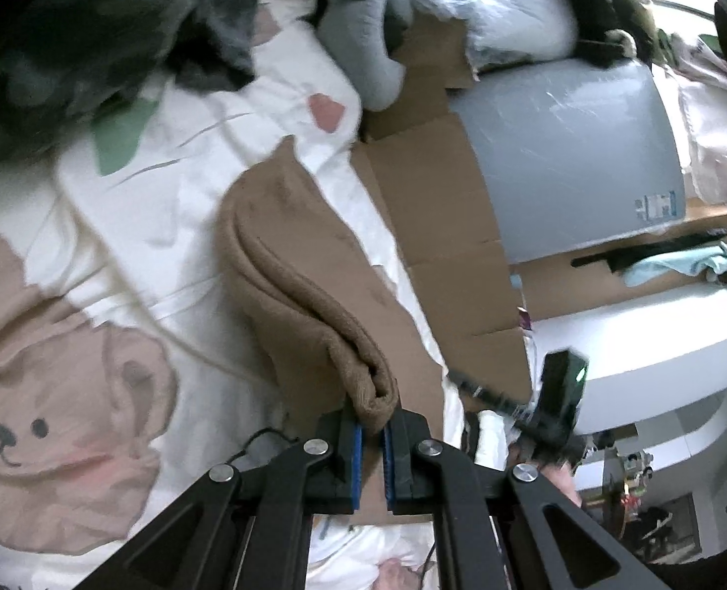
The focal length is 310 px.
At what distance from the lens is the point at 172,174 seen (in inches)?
7.81

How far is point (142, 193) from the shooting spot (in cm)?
17.3

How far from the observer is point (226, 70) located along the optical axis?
0.209 meters

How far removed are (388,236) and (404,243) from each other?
13.8 centimetres

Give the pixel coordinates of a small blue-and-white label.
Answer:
(660, 208)

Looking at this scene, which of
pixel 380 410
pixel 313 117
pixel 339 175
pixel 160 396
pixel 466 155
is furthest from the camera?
pixel 466 155

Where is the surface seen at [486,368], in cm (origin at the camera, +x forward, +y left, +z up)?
(66.4, -29.2, -17.4)

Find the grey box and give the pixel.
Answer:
(569, 156)

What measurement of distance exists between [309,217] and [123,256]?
0.202 m

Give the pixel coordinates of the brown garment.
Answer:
(291,265)

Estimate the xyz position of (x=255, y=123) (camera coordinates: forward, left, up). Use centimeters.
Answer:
(26.7, 11.3, 17.9)

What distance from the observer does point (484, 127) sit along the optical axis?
21.67 inches

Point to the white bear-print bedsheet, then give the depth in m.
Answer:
[138, 216], 0.169 m

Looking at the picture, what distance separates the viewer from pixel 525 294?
2.868 feet

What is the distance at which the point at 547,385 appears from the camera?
0.805ft

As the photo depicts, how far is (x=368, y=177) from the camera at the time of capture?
601 millimetres

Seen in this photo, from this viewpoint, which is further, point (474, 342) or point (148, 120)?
point (474, 342)

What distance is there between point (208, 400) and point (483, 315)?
591 mm

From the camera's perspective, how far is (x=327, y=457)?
7.5cm

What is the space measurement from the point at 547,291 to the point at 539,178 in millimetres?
437

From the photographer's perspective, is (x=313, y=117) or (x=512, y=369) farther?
(x=512, y=369)
